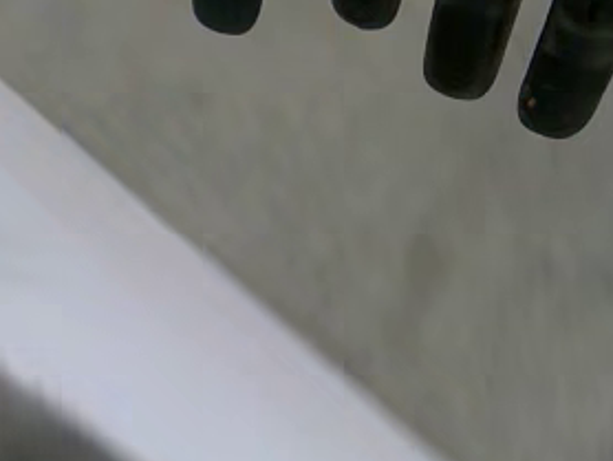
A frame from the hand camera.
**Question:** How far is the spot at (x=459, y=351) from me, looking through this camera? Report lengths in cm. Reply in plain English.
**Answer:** About 62.5 cm from the camera.

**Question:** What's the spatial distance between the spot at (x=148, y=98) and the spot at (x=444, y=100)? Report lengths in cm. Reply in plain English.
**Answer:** It comes to 25.4 cm.

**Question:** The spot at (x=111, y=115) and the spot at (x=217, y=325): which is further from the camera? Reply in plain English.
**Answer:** That would be the spot at (x=111, y=115).

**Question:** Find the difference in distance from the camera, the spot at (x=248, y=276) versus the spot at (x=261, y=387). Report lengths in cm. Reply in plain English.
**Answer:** 14.3 cm more distance.

